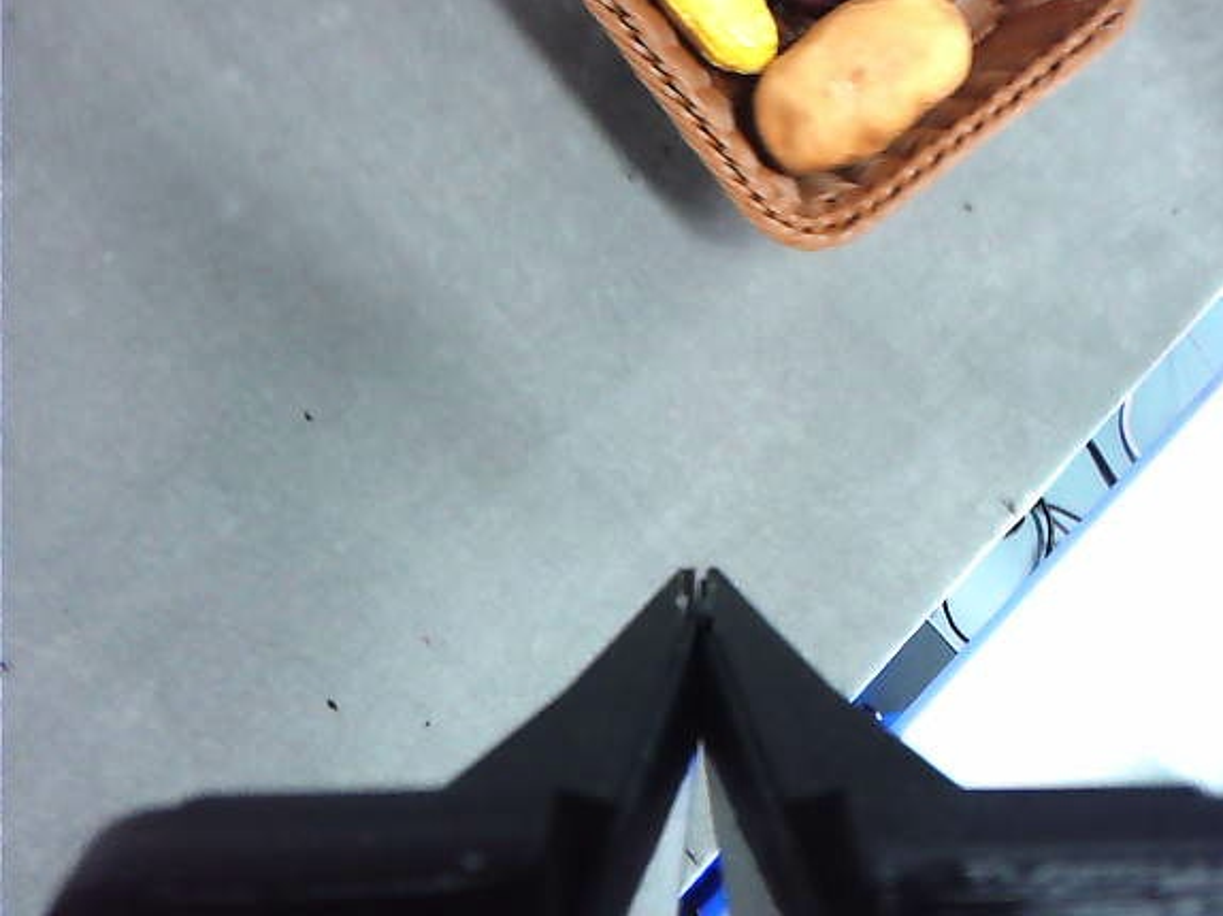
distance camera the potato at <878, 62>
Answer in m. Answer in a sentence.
Measured from the camera, the potato at <878, 62> is 0.424 metres away.
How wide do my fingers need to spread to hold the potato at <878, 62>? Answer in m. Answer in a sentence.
The width of the potato at <878, 62> is 0.061 metres.
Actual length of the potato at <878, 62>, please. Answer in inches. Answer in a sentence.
Physically, the potato at <878, 62> is about 4.0 inches in length.
